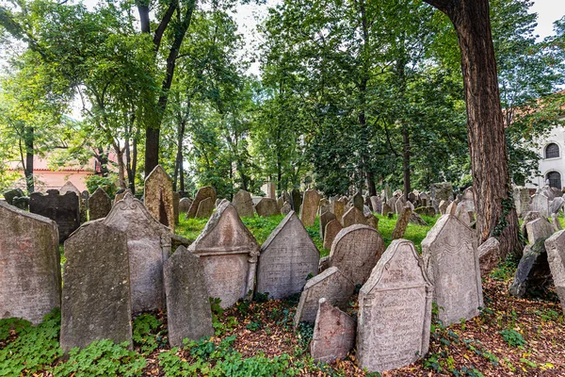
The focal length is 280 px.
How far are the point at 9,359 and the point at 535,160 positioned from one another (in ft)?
74.3

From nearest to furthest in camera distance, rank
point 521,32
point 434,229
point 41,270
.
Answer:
point 41,270 < point 434,229 < point 521,32

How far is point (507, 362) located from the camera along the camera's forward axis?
10.0ft

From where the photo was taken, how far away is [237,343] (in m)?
3.15

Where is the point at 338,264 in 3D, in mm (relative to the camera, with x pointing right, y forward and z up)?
(869, 4395, -1176)

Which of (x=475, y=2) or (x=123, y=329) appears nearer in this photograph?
(x=123, y=329)

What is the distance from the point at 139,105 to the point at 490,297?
9.24 meters

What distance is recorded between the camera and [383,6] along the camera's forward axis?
834 centimetres

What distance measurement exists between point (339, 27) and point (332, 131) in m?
4.29

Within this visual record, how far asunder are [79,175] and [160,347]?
3328 cm

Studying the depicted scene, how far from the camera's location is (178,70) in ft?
48.6

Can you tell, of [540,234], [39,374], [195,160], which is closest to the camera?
[39,374]

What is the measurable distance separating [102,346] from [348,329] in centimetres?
248

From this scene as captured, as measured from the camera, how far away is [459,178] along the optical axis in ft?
70.9

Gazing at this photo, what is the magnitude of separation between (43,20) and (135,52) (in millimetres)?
2076

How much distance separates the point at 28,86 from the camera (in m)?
8.32

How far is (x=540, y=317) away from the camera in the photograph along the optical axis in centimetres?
392

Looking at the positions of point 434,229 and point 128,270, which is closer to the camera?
point 128,270

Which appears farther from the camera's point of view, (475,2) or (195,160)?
(195,160)

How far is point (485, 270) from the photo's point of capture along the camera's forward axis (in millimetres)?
5270

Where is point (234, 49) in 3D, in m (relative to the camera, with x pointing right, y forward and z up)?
(-2.62, 15.30, 7.50)

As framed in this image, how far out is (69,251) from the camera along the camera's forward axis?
2.79 m

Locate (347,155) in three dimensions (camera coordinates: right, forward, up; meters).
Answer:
(2.57, 11.12, 1.31)
